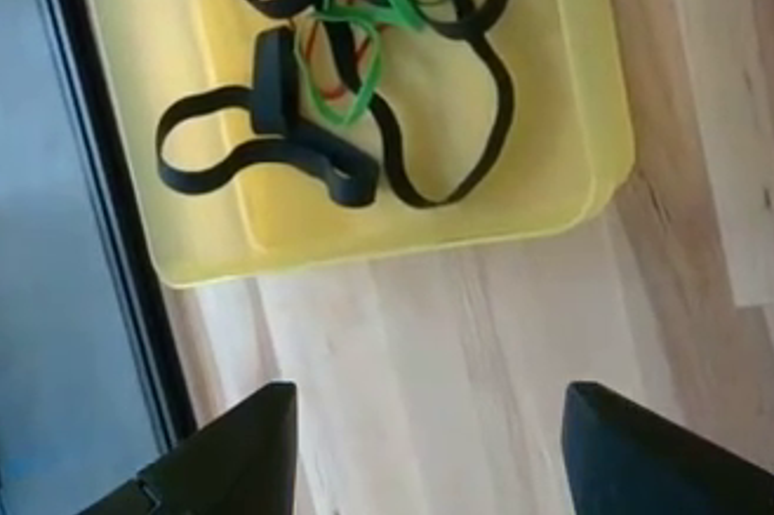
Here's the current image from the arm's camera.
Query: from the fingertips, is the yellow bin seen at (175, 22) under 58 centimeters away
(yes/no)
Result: Yes
